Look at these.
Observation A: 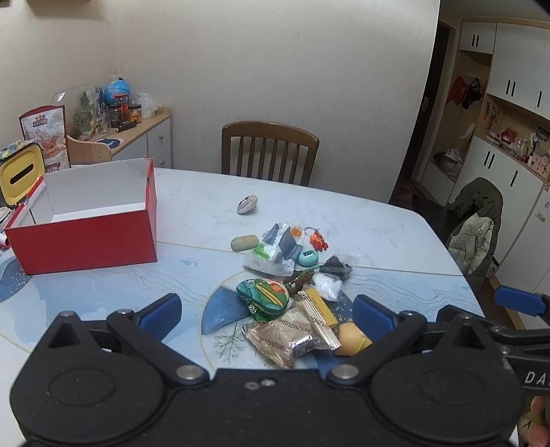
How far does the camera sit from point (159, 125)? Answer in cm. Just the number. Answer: 110.2
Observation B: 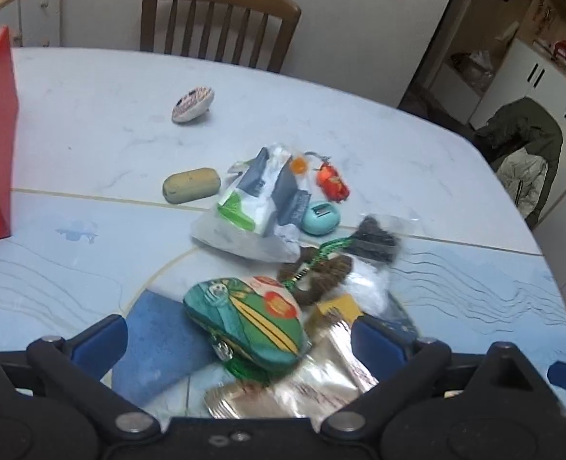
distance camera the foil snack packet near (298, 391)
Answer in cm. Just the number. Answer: 19.7
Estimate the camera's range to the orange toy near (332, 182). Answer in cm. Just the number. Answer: 37.1
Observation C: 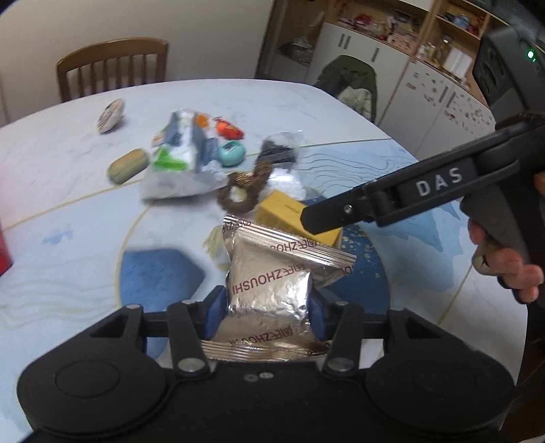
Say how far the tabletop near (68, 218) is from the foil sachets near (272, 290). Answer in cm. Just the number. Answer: 20.9
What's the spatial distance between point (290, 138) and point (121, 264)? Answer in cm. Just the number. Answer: 29.1
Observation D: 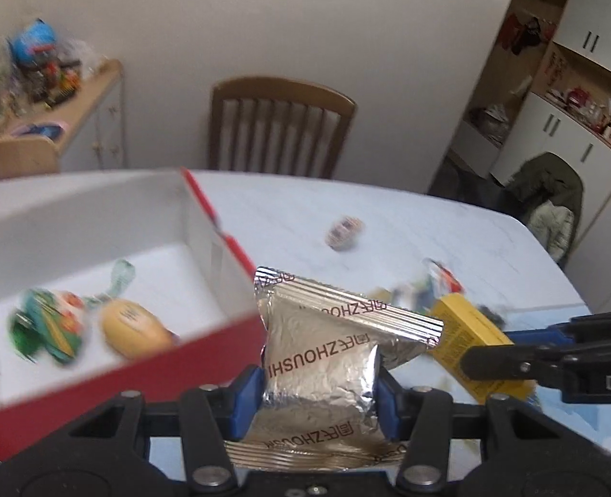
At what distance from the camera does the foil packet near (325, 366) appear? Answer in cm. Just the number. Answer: 14.0
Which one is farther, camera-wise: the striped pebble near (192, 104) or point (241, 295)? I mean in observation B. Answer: striped pebble near (192, 104)
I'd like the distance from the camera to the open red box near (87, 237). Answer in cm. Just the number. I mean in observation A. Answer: 34.2
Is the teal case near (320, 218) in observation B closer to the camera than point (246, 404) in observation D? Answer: Nope.
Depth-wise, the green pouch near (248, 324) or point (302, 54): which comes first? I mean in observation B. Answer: green pouch near (248, 324)
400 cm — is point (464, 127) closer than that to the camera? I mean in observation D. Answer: Yep.
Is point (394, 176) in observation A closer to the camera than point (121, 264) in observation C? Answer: Nope.
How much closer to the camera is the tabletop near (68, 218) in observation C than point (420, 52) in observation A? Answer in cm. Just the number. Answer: 81.7
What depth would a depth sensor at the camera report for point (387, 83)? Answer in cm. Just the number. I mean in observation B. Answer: 129.6
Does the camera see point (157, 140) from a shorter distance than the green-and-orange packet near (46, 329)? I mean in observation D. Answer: Nope.
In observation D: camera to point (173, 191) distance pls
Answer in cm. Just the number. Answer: 39.3
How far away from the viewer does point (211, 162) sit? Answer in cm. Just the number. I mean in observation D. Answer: 112.9
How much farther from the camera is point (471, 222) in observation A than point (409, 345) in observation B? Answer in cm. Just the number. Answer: 106.3
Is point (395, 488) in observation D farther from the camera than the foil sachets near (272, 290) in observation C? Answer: Nope.
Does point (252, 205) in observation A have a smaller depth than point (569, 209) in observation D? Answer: Yep.
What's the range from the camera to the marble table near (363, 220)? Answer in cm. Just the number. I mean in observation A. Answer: 64.7
